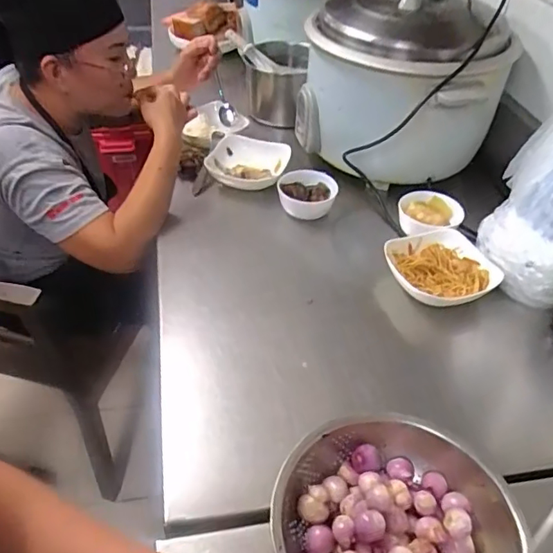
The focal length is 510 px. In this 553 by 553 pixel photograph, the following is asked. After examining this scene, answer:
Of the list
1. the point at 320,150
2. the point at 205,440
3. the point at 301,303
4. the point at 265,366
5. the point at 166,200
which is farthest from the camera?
the point at 320,150

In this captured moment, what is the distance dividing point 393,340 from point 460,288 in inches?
5.64

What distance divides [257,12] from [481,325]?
100.8 cm

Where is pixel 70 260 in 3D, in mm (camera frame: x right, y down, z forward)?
(-411, -30, 1014)

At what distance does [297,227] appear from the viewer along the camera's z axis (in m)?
0.952

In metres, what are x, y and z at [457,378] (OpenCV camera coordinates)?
(0.286, 0.162, 0.805)

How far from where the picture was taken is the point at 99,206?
85.6 centimetres

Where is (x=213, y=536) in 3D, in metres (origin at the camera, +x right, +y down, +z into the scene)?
(-0.066, 0.272, 0.520)

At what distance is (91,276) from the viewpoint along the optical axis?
41.49 inches

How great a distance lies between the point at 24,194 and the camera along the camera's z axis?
2.748ft

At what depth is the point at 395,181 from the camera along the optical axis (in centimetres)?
99.5

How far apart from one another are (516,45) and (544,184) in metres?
0.343

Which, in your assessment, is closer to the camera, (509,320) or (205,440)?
(205,440)

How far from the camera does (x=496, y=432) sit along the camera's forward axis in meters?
0.791

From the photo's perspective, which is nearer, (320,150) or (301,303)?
(301,303)

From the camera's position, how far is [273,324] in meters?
0.732

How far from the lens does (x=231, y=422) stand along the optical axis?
609mm

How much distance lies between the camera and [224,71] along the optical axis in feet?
4.526

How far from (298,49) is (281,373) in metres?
0.887

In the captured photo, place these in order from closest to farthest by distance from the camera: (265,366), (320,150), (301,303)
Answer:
(265,366)
(301,303)
(320,150)

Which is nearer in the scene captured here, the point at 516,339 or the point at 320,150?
the point at 516,339

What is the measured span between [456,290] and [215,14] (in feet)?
3.777

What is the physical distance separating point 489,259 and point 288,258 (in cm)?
31.8
